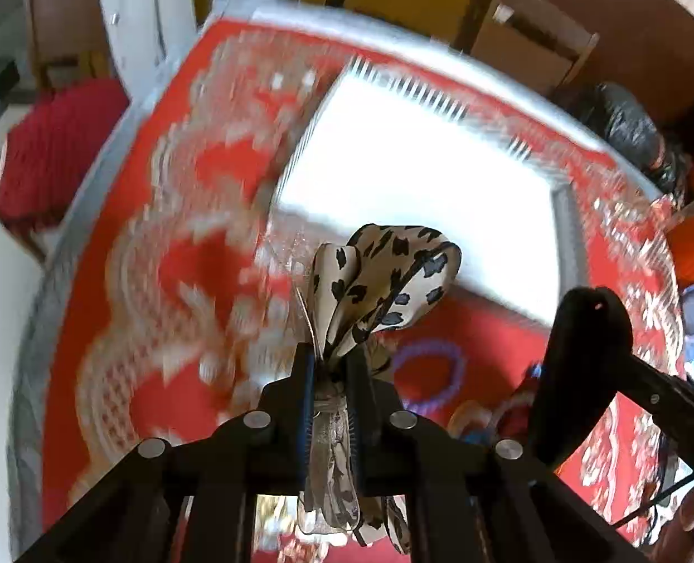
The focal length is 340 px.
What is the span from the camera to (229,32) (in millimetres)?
347

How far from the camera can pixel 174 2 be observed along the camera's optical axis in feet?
1.71

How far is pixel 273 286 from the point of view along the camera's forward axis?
0.816 feet

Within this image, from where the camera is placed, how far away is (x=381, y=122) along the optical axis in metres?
0.34

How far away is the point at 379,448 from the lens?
75 millimetres

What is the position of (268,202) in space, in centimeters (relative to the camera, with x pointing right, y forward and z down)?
(-6.4, 27.2, -6.5)

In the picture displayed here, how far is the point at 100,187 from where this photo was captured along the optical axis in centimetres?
22.9

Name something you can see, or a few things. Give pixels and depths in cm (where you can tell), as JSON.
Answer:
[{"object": "purple bead bracelet", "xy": [428, 373]}, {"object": "leopard-print fabric bow", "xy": [382, 281], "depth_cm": 11.9}]

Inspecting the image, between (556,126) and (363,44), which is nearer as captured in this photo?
(363,44)

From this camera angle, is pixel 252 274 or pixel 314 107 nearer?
pixel 252 274

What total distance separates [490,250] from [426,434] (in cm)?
28.7

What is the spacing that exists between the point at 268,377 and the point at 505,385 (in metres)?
0.21

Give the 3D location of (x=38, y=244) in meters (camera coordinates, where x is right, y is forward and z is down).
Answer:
(-0.615, 0.475, -0.065)

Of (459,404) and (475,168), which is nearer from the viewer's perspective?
(459,404)

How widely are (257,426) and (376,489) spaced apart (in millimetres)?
32

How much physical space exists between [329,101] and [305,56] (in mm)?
105

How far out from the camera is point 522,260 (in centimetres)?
33.4

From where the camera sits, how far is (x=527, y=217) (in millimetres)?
362
